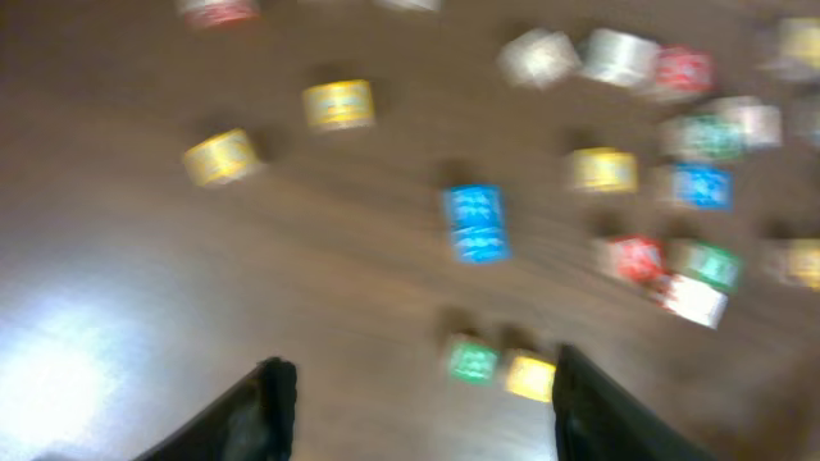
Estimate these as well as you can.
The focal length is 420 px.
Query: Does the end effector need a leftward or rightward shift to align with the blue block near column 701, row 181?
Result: Right.
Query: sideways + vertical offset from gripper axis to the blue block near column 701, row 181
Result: Right by 244 millimetres, down by 41 millimetres.
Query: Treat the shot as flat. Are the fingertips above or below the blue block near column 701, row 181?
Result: Below.
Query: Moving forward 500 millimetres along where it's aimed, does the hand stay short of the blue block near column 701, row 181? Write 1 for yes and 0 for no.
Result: 0
